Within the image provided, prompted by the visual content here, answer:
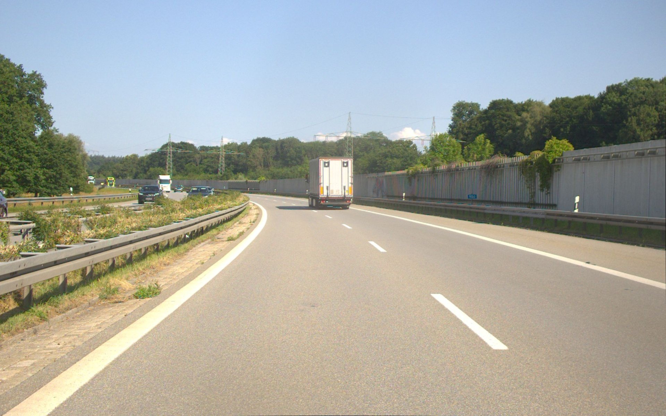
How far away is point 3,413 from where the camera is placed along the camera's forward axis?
8.06 meters

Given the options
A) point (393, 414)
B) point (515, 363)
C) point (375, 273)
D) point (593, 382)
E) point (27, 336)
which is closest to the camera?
point (393, 414)

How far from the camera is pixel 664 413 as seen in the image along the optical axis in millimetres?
8150

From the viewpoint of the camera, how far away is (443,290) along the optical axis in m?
17.8

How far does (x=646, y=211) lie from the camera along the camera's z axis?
39784 millimetres

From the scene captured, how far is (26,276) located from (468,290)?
7.69 m

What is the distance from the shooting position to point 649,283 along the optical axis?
18.8 metres

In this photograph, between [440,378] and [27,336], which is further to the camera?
[27,336]

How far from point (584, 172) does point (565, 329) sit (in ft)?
118

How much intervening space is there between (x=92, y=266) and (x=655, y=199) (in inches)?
1071

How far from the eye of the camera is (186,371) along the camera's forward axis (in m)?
10.0

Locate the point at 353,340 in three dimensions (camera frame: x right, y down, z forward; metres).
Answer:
(0.22, 1.36, 11.92)

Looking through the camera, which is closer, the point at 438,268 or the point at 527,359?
the point at 527,359

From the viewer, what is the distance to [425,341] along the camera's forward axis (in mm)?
11797

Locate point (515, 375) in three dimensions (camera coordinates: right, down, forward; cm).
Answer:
(152, 139, 973)

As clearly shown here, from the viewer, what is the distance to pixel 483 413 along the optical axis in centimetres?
822

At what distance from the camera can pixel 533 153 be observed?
58.0m

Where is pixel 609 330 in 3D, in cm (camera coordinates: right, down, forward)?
(304, 138, 1300)

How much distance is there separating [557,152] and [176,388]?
139ft

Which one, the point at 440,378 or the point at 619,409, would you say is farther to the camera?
the point at 440,378

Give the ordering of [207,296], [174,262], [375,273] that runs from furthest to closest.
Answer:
1. [174,262]
2. [375,273]
3. [207,296]

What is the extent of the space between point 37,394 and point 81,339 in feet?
11.0

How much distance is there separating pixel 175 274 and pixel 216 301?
17.6ft
